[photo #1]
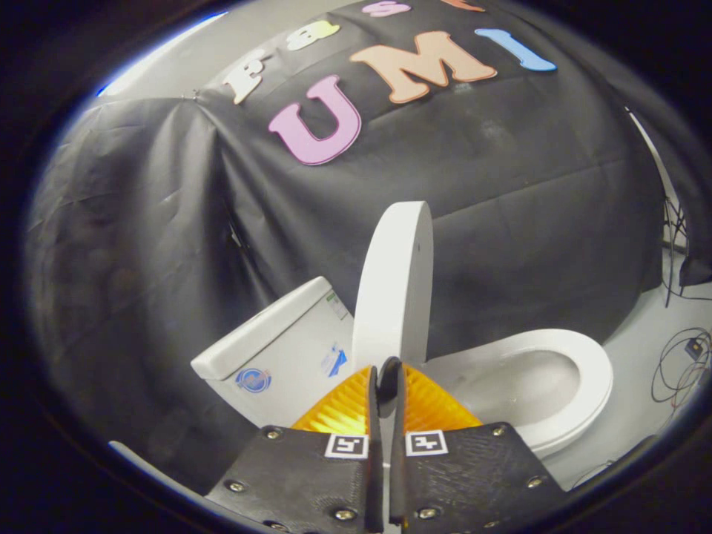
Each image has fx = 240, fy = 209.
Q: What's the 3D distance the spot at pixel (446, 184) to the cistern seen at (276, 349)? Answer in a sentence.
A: The straight-line distance between the spot at pixel (446, 184) and the cistern seen at (276, 349) is 592 mm.
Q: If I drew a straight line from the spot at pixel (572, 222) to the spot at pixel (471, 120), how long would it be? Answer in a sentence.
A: The direct distance between the spot at pixel (572, 222) and the spot at pixel (471, 120) works out to 422 mm.
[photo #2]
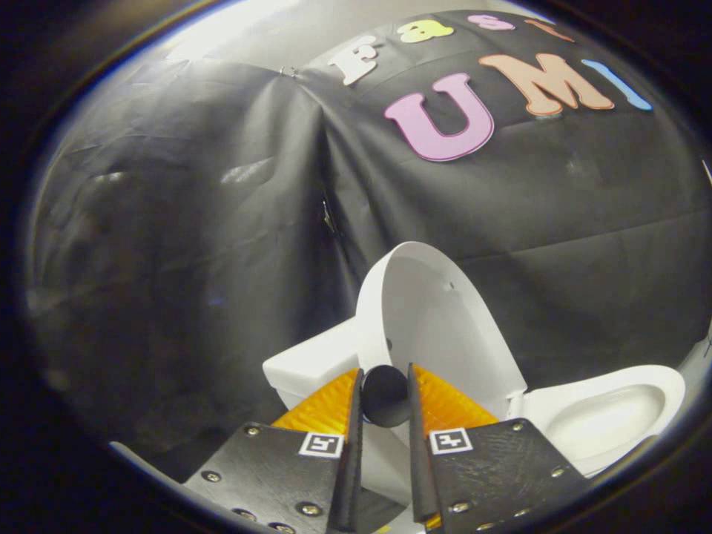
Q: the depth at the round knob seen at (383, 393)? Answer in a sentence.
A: The camera is separated from the round knob seen at (383, 393) by 119 mm.
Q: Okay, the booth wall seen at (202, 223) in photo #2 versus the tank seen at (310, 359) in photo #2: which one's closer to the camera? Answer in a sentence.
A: Of the booth wall seen at (202, 223) in photo #2 and the tank seen at (310, 359) in photo #2, the lower depth value goes to the tank.
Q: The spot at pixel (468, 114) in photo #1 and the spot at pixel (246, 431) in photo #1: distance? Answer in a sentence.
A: Going straight from the spot at pixel (468, 114) in photo #1 to the spot at pixel (246, 431) in photo #1 covers 1176 mm.
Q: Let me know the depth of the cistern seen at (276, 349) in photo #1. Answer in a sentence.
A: The cistern seen at (276, 349) in photo #1 sits 341 mm from the camera.
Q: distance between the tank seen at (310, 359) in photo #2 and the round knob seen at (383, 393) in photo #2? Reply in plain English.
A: Straight-line distance, the tank seen at (310, 359) in photo #2 to the round knob seen at (383, 393) in photo #2: 95 mm.
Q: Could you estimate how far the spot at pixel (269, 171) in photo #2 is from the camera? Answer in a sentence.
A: The camera sees the spot at pixel (269, 171) in photo #2 at a depth of 634 mm.
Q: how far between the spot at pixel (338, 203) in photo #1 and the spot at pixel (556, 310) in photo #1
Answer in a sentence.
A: The direct distance between the spot at pixel (338, 203) in photo #1 and the spot at pixel (556, 310) in photo #1 works out to 792 mm.
